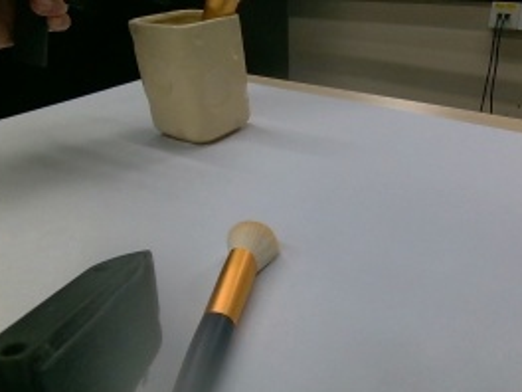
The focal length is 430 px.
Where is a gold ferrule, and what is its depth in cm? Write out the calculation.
Pixel: (238, 276)
Edges: (218, 278), (249, 290)
Apparent span = √((249 - 218)² + (290 - 278)²) = 33 px
True span ≈ 1.8 cm
Distance from the camera = focal length × true span / apparent span = 430 × 1.8 / 33 = 23.5 cm
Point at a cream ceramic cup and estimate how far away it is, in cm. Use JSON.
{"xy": [188, 48], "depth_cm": 36.7}
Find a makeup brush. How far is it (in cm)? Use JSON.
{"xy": [252, 242], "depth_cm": 24.8}
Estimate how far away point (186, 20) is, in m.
0.429
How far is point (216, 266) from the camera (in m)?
0.265
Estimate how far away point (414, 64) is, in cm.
152.4
